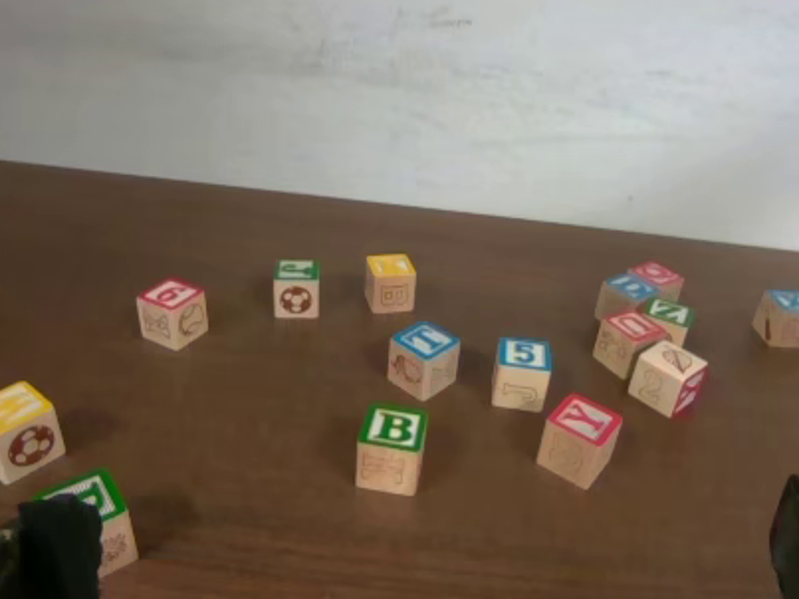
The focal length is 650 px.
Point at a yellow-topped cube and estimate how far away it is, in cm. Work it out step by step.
Location: (391, 270)
Edges: (390, 254), (390, 312)
Apparent span = 312 - 254 = 58 px
Real span ≈ 4.1 cm
Depth = focal length · real span / apparent span = 650 · 4.1 / 58 = 45.9 cm
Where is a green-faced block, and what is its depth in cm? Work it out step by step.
Location: (397, 423)
Edges: (365, 422), (424, 432)
Apparent span = √((424 - 365)² + (432 - 422)²) = 60 px
Real span ≈ 2.9 cm
Depth = focal length · real span / apparent span = 650 · 2.9 / 60 = 31.4 cm
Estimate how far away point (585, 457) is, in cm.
32.3
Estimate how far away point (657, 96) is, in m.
0.555
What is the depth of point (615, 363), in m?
0.415
